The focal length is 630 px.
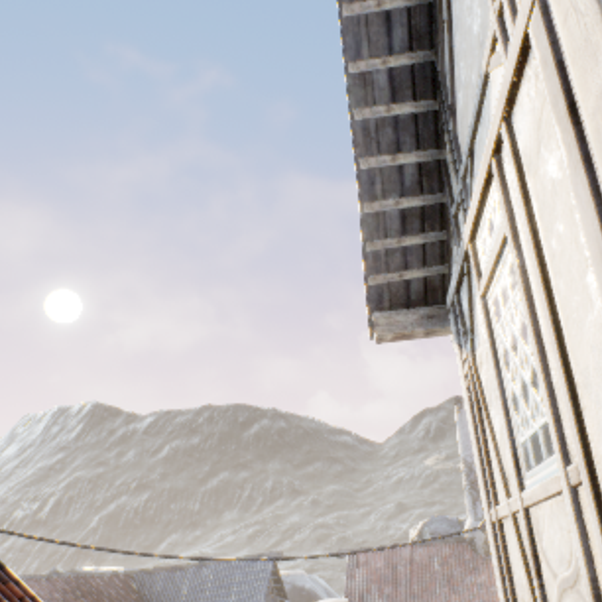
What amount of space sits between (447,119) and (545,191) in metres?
2.80

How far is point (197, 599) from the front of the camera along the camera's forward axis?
90.0 feet

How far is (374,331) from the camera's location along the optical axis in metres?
6.29

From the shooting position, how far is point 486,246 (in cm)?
416

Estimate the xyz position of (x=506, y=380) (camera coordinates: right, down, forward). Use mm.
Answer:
(1350, 533, 3971)

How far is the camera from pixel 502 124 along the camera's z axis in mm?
3361

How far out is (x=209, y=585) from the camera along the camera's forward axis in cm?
2784

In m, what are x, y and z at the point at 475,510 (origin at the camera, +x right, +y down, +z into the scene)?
(7.84, 9.42, 26.86)

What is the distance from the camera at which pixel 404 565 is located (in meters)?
26.4

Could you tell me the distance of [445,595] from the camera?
2465cm

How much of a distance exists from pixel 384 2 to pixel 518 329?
3.43m

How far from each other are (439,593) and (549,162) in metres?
25.9

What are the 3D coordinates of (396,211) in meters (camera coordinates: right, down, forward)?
(0.95, -0.83, 6.11)

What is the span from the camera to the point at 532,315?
3.19 m

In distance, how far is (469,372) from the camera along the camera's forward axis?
5.06 meters
